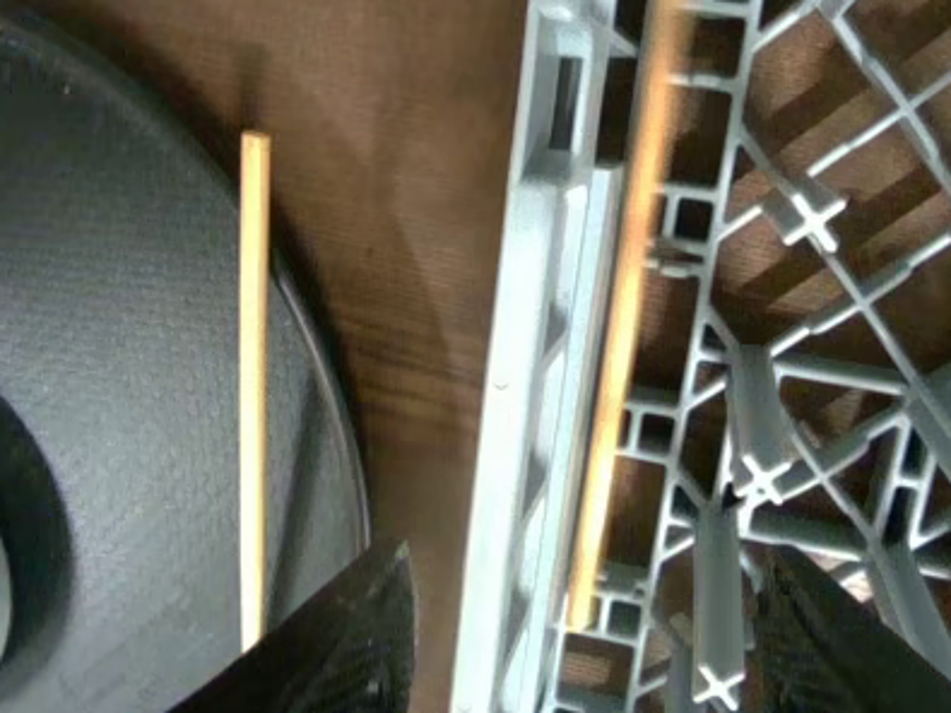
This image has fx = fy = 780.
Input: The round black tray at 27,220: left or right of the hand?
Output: left
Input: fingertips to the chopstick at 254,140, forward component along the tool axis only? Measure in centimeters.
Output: approximately 16.3 centimeters
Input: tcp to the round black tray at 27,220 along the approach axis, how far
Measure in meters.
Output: approximately 0.196 meters
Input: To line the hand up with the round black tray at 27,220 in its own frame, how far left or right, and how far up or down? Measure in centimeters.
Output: 20.4 centimeters left, 2.2 centimeters down
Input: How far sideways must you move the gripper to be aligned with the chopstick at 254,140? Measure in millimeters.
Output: 101 millimeters left
